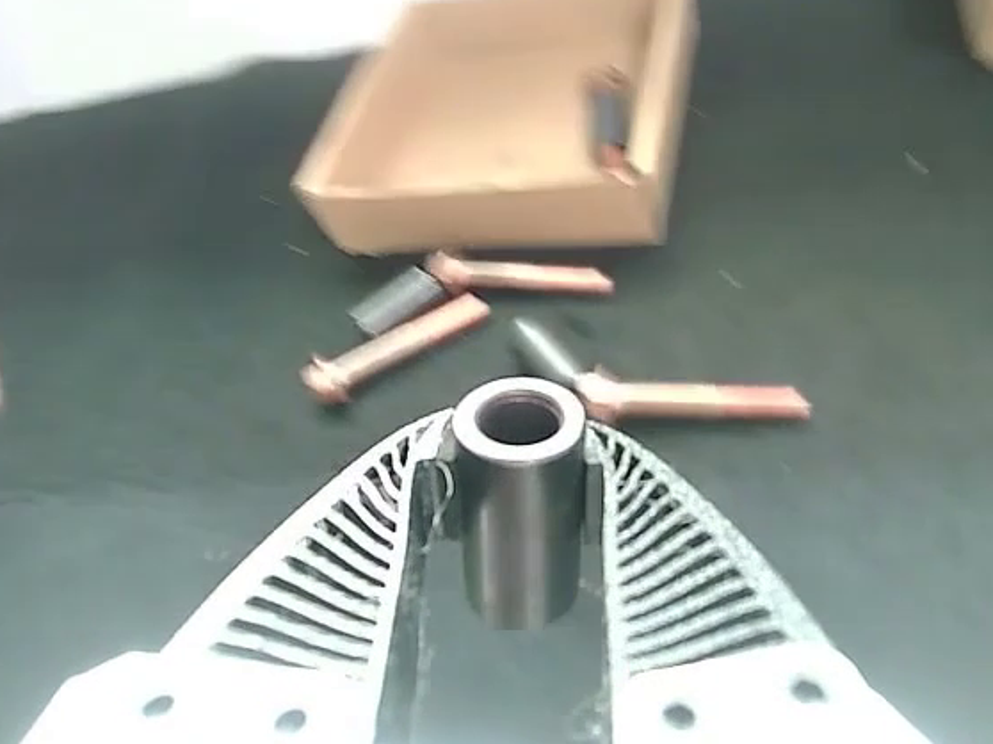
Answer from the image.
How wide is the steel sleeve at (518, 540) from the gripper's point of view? 2.0 centimeters
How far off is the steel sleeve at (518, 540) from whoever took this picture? 12.5 centimeters
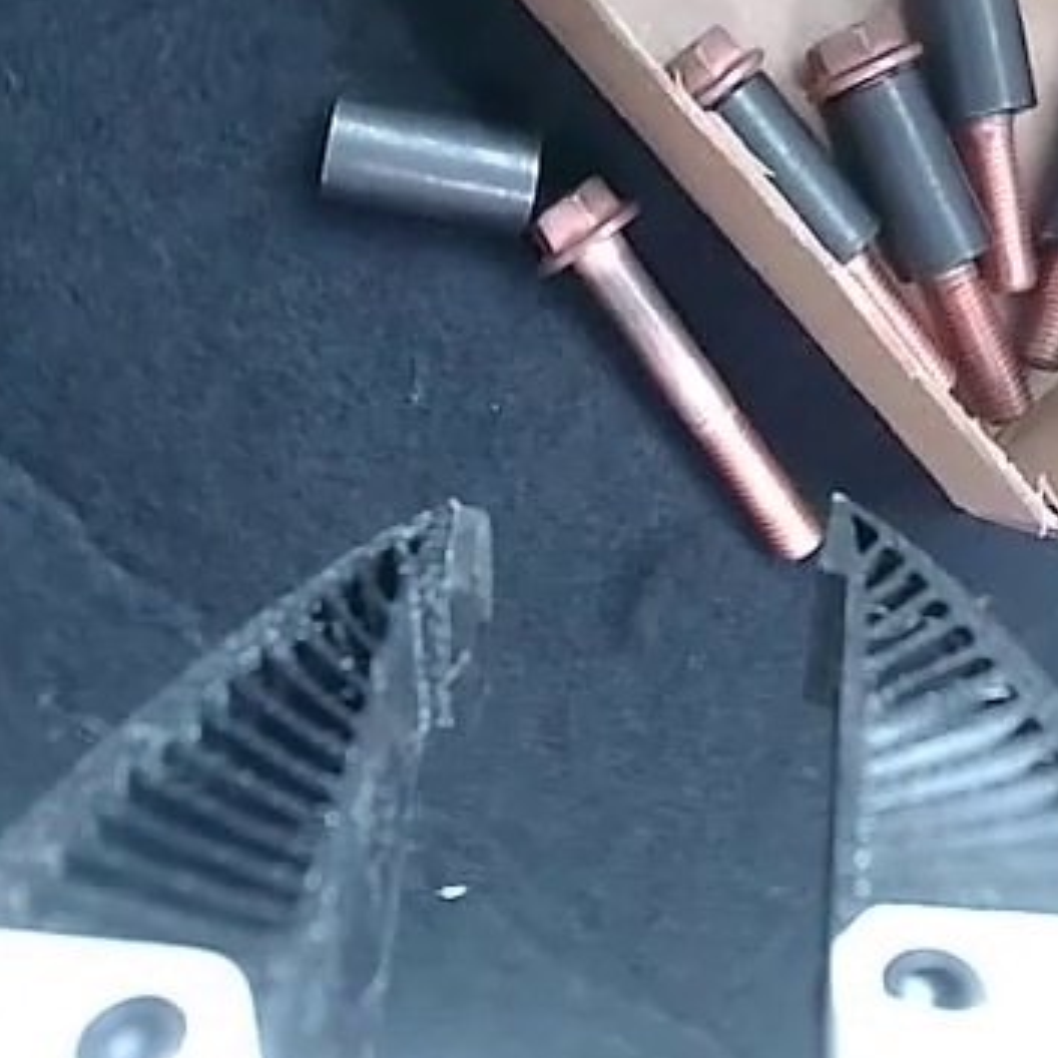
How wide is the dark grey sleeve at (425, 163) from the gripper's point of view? 1.7 centimeters
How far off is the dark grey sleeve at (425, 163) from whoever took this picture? 22.0 centimeters
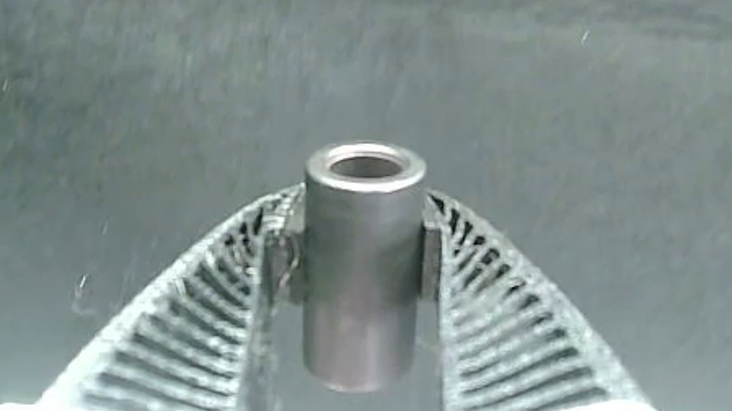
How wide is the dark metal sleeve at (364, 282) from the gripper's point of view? 2.0 centimeters
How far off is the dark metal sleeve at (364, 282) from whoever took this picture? 11.8 centimeters
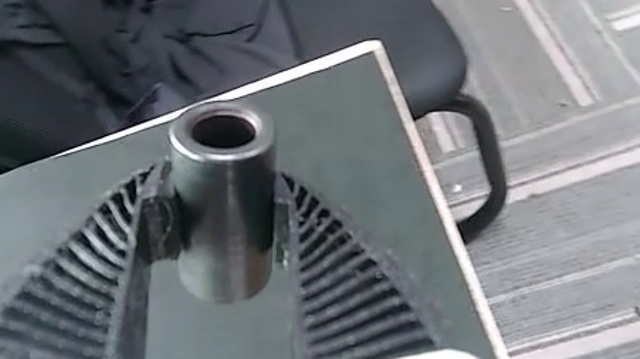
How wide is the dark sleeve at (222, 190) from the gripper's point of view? 1.9 centimeters
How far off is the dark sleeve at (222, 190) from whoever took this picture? 12.0 centimeters
